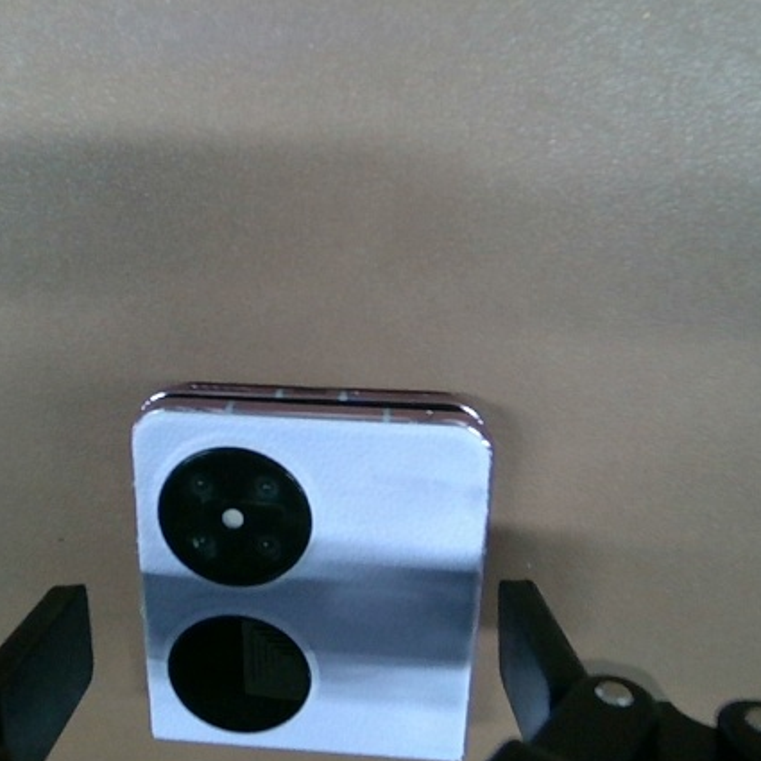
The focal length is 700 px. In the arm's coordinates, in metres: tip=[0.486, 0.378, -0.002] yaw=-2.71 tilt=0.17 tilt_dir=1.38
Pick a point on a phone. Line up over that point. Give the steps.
Phone: pixel (316, 582)
Spot straight below the gripper: (295, 595)
Gap right in the image ≈ 0.007 m
Gap up in the image ≈ 0.011 m
Image right, in the arm's axes = (cos(yaw), sin(yaw)) = (cos(-2.71), sin(-2.71)) = (-0.908, -0.418)
Image up, in the arm's axes = (-sin(yaw), cos(yaw)) = (0.418, -0.908)
Move = gap right × image right + gap up × image up = 0.007 × (-0.908, -0.418) + 0.011 × (0.418, -0.908) = (-0.002, -0.013) m
Goal = tip + move = (0.486, 0.378) + (-0.002, -0.013) = (0.484, 0.365) m
Length of the move = √((-0.002)² + (-0.013)²) = 0.013 m
Lined up before moving (within 0.02 m)? 0.013 < 0.02, so yes
